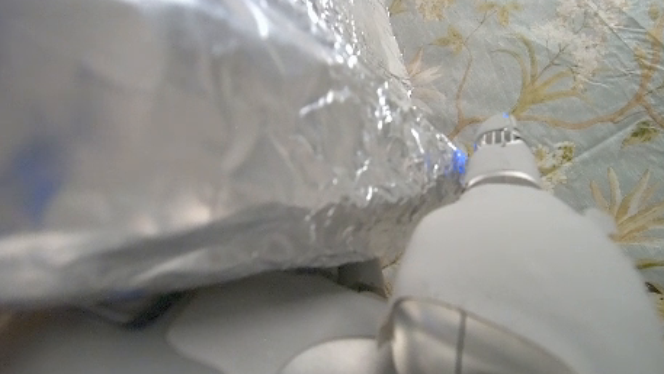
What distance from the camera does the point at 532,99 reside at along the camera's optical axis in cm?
49.1

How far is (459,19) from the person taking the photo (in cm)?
55.6

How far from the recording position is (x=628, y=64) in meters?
0.453

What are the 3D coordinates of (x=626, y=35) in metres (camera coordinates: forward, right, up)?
(0.461, 0.424, 0.200)

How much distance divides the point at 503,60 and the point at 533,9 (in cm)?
8.5

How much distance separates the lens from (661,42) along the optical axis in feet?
1.457

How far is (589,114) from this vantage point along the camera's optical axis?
46.1 centimetres

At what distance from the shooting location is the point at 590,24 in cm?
48.0

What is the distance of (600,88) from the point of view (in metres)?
0.460

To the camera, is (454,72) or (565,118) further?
(454,72)

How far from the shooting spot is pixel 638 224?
419 millimetres

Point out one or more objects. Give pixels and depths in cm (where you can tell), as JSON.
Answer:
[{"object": "floral cloth", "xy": [628, 57], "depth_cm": 45.5}, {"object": "foil", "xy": [163, 115]}]

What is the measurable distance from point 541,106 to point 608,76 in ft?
0.300

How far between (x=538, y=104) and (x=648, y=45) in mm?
153

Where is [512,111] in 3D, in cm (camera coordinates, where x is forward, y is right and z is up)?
(50.0, 28.0, 10.8)

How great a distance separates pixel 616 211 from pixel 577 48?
227 millimetres

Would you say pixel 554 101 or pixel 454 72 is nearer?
pixel 554 101

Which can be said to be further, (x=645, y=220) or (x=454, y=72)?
(x=454, y=72)
